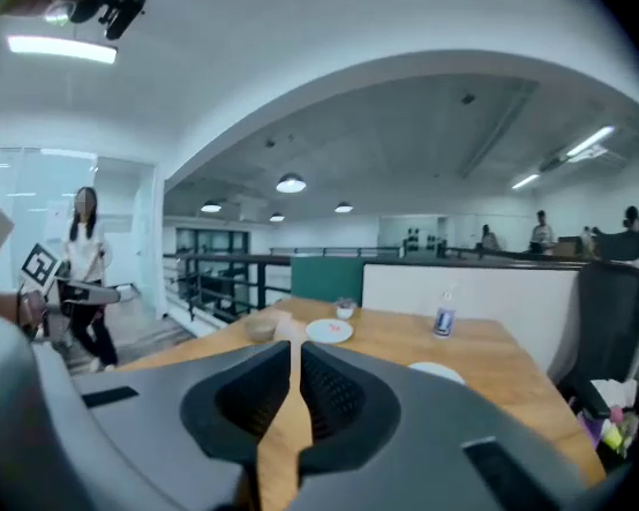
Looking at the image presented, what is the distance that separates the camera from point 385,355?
42.8 cm

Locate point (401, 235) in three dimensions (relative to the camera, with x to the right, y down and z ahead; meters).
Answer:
(2.624, -0.618, 5.304)

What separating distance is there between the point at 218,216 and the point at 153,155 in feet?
10.460

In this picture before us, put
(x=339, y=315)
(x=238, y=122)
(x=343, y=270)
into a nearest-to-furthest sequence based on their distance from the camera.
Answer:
(x=339, y=315) → (x=343, y=270) → (x=238, y=122)

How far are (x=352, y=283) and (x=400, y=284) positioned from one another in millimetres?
232

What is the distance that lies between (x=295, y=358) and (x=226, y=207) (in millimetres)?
5642

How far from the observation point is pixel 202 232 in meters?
4.826

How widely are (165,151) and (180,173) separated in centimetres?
63.2

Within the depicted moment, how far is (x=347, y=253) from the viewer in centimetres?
577.8

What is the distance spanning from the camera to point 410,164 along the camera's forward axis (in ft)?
12.988

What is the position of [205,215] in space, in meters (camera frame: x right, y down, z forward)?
(-3.420, -1.247, 4.520)

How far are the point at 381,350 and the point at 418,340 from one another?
0.450 feet

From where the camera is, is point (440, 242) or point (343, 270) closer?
point (343, 270)

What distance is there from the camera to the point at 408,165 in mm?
4009

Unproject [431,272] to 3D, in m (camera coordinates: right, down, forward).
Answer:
(0.470, 0.071, 0.667)

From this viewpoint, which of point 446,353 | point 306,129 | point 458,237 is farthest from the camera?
point 458,237

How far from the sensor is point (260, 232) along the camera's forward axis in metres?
6.033

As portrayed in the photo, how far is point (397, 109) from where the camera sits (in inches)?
90.03

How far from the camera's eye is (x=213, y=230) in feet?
16.644

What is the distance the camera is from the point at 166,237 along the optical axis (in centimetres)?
393.4

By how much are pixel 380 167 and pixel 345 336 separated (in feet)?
15.765

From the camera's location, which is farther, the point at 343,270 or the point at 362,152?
the point at 362,152

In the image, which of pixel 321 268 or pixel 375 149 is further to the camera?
pixel 375 149
